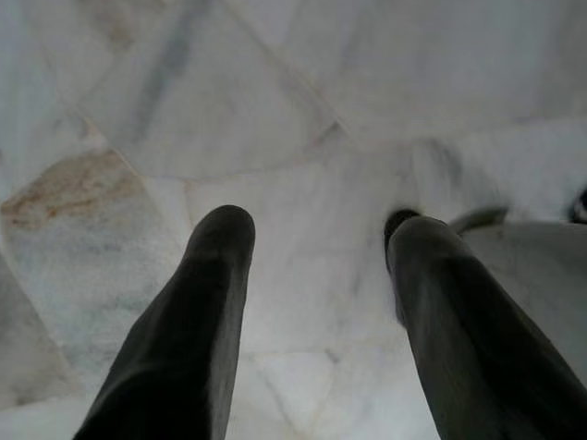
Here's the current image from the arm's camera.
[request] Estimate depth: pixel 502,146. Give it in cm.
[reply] I'd estimate 56.7 centimeters.
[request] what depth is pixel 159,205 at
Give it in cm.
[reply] Around 63.5 centimeters.
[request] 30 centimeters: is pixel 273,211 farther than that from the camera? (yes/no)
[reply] Yes.
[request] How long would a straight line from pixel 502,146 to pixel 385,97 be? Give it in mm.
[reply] About 194 millimeters, straight-line.
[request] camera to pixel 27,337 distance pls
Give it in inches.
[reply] It's roughly 27.1 inches from the lens.
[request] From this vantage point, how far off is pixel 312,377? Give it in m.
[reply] Its depth is about 0.639 meters.
